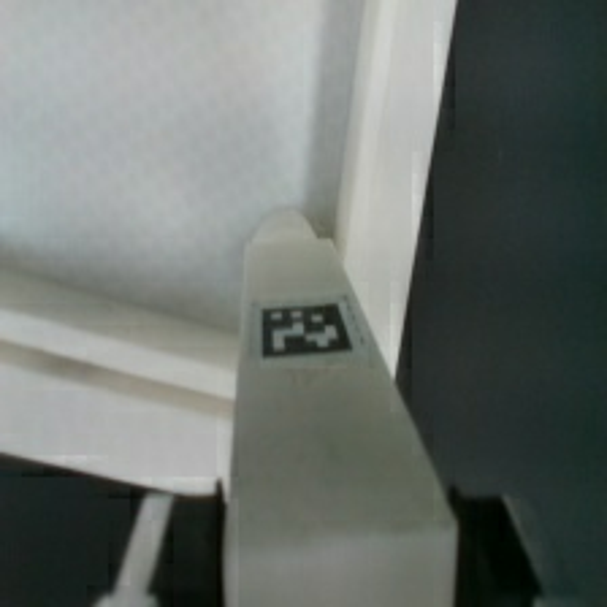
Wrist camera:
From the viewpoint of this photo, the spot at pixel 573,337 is 21.0cm away.
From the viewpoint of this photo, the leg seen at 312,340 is 10.0cm away.
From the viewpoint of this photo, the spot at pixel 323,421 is 7.6cm away.
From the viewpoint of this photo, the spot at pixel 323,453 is 7.0cm away.
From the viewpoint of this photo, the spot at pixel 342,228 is 17.2cm away.
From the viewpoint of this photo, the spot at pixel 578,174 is 19.7cm away.
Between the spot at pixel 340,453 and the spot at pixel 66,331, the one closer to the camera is the spot at pixel 340,453.
